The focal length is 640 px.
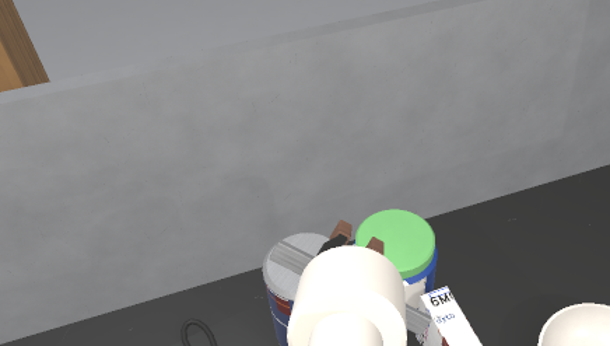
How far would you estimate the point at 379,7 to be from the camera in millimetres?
2260

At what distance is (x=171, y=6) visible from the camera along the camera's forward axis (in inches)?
92.45

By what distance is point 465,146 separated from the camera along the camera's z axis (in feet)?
2.997

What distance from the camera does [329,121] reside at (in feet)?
2.644

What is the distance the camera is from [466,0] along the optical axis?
75.0cm
